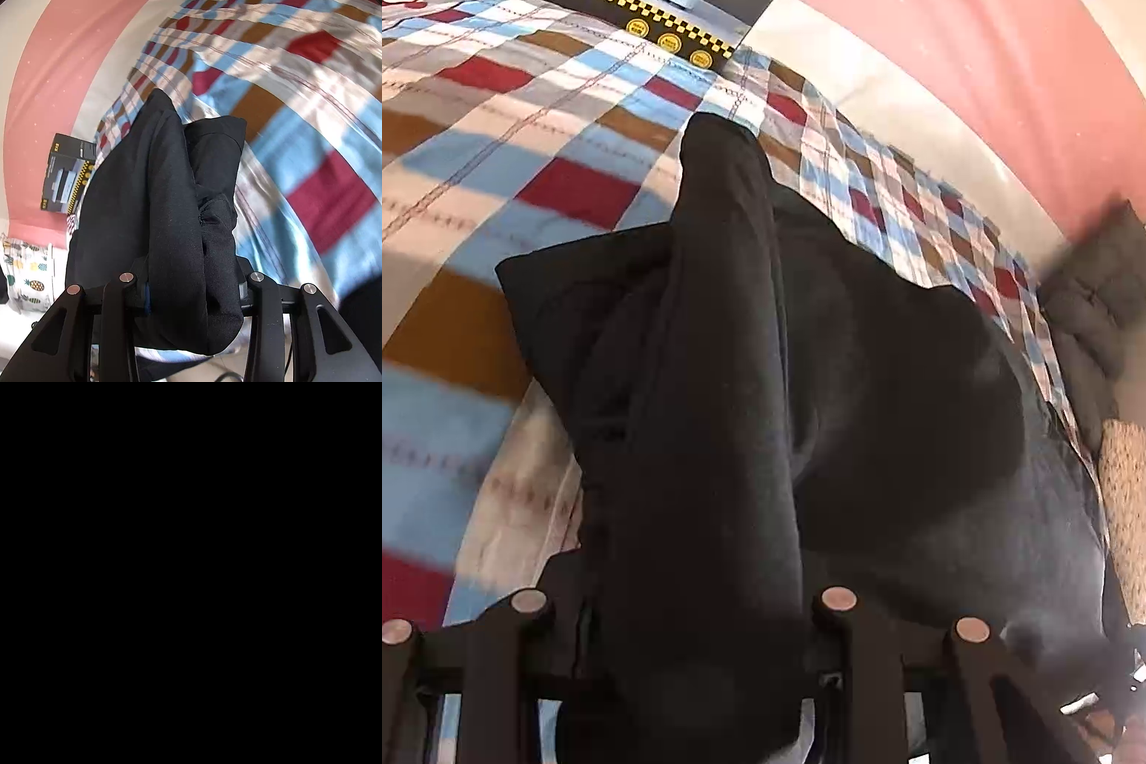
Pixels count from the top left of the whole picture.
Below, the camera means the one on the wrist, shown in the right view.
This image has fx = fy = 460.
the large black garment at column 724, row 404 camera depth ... 9.4 centimetres
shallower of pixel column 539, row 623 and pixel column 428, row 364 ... pixel column 539, row 623
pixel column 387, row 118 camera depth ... 20.1 centimetres
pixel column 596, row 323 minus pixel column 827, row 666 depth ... 9.6 centimetres
